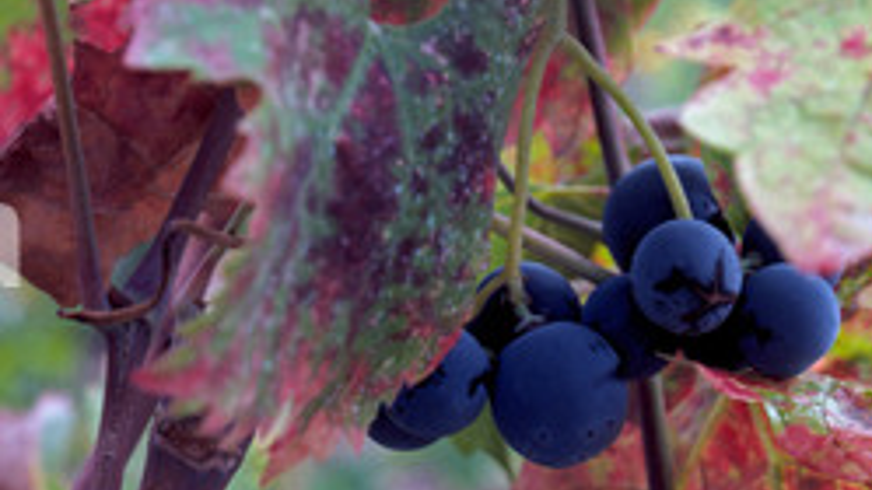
Q: How far off is the dark purple grape at pixel (558,393) from the grape cluster at pixel (621,327)?
A: Approx. 1.3 cm.
Q: Width of the dark purple grape at pixel (558,393) please.
A: Approx. 1.5 cm.
Q: How far back from the lens is the grape leaf at pixel (337,127)?
A: Approx. 24.9 cm.
Q: How wide does the single grape at pixel (775,327) measure?
A: Approx. 1.7 cm.
